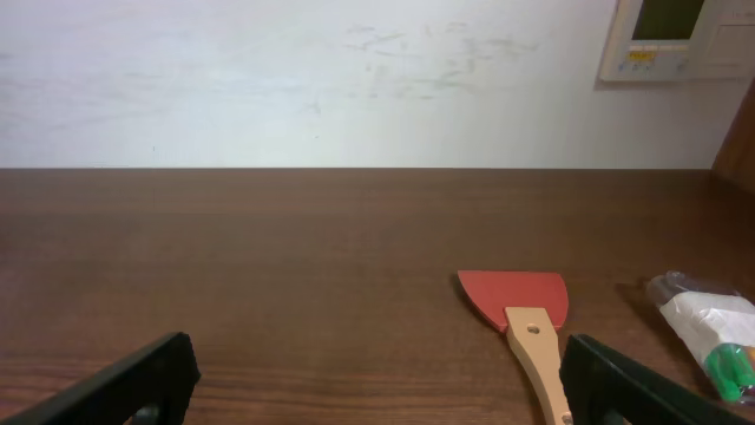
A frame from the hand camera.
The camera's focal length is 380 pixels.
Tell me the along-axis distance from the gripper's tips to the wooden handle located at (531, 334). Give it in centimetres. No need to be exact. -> 16
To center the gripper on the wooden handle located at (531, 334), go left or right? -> right
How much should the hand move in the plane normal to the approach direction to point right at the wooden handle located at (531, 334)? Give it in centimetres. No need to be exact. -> 12 to the right; 14 down
